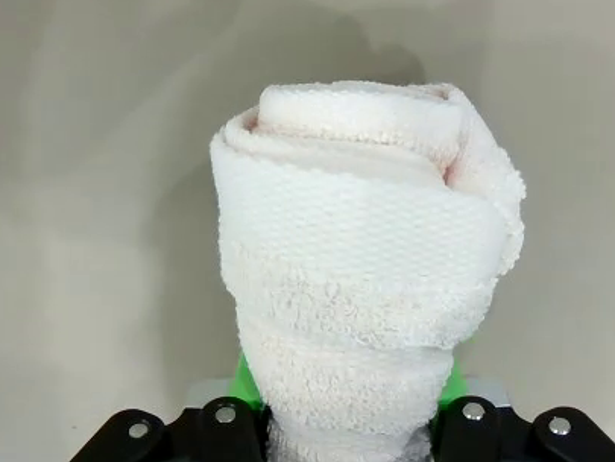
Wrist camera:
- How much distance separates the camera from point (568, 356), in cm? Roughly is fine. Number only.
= 18
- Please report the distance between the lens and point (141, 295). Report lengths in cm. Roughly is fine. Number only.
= 19
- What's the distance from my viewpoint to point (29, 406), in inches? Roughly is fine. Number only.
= 8
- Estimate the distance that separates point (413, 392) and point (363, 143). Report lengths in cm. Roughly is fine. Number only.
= 5
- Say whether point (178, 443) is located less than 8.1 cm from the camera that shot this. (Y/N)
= N
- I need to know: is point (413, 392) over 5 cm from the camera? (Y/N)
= Y
